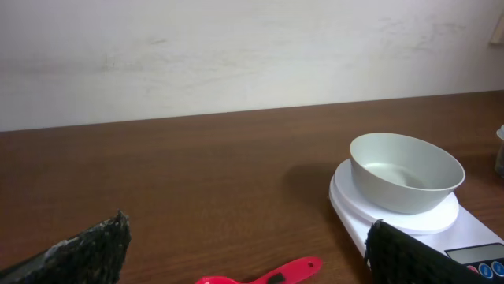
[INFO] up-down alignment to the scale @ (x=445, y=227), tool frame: Down 13.5 centimetres
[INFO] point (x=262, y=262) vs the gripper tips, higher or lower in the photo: Lower
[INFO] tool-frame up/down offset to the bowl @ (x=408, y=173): Down 11.5 centimetres
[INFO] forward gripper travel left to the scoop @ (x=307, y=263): 11.5 centimetres
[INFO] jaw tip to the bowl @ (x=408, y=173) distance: 32.2 centimetres
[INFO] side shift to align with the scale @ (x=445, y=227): Right 21.3 centimetres
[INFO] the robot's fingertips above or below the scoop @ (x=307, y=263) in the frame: Above
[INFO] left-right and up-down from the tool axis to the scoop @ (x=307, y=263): Right 5.9 centimetres; down 16.1 centimetres
